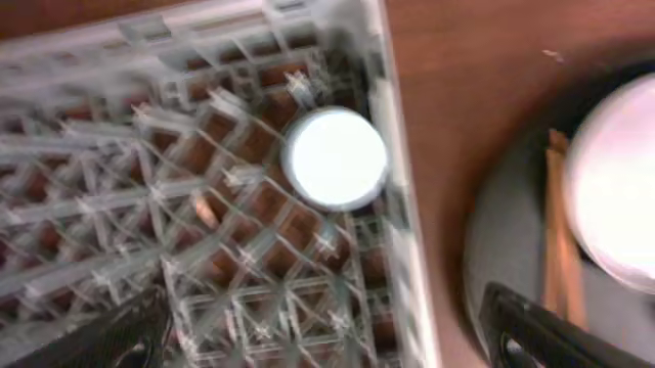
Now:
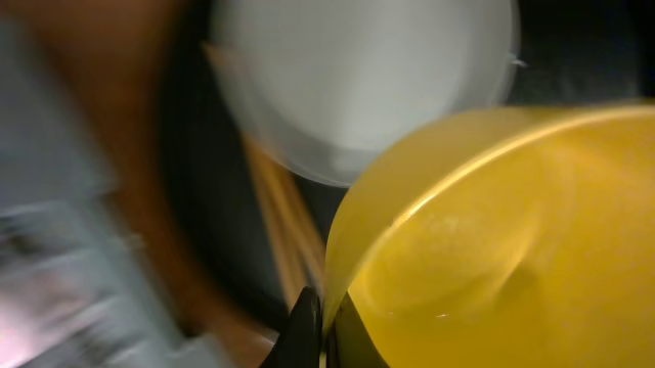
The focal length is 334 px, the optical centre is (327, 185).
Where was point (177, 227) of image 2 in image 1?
[445, 268]
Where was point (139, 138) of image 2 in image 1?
[442, 181]
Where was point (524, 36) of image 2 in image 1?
out of view
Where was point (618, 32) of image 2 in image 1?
out of view
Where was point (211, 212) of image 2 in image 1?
[482, 264]
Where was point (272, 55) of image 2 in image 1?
[596, 159]
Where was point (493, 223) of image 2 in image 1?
out of view
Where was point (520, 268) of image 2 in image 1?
out of view
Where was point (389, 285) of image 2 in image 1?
out of view
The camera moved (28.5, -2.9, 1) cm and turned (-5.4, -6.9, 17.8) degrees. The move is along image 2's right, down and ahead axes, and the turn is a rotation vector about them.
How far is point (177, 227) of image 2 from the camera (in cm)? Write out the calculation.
Match in image 1: (445, 268)
Lens distortion: small
Without the rotation = (445, 268) rotated by (5.4, 6.9, -17.8) degrees = (506, 192)
Disparity in x = 506 - 177 = 329 px
Pixels from centre = 506 - 327 = 179 px
Depth = (focal length · move right - pixels from centre · move ahead) / disparity = (334 · 28.5 - 179 · 1) / 329 = (9519 - 179) / 329 = 9340 / 329 = 28.4 cm
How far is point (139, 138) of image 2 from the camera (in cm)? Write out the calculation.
Match in image 1: (442, 181)
Lens distortion: small
Without the rotation = (442, 181) rotated by (5.4, 6.9, -17.8) degrees = (478, 105)
Disparity in x = 478 - 139 = 339 px
Pixels from centre = 478 - 327 = 151 px
Depth = (focal length · move right - pixels from centre · move ahead) / disparity = (334 · 28.5 - 151 · 1) / 339 = (9519 - 151) / 339 = 9368 / 339 = 27.6 cm
